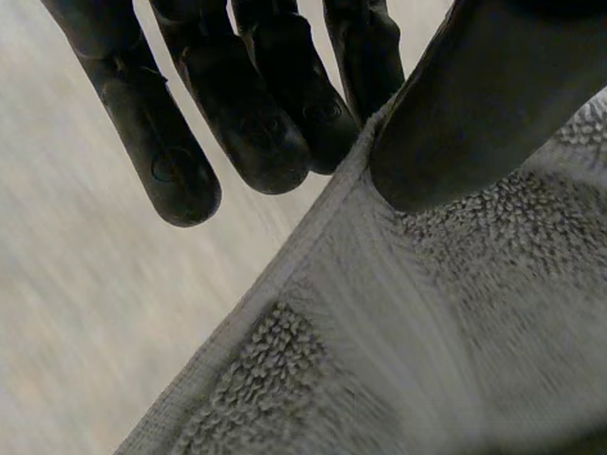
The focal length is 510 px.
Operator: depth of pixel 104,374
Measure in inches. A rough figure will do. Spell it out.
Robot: twenty-two inches
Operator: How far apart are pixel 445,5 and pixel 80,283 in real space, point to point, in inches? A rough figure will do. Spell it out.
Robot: twenty-five inches
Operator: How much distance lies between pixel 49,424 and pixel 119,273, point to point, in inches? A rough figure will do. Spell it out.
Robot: six inches
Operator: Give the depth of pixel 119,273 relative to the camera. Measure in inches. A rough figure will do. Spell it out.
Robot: twenty-two inches
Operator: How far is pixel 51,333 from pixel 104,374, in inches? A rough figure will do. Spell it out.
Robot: three inches
